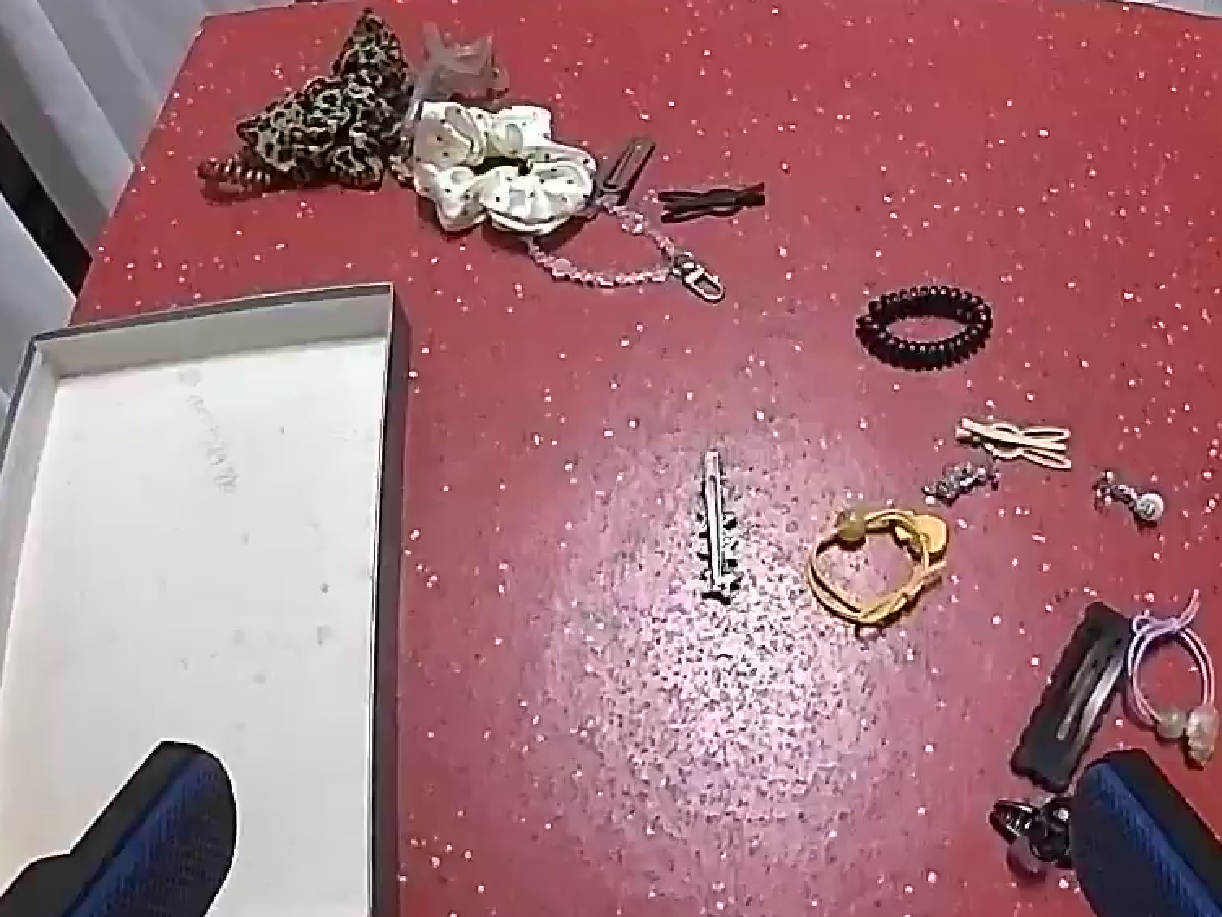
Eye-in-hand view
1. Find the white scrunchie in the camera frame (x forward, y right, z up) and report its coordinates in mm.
[511, -88, 159]
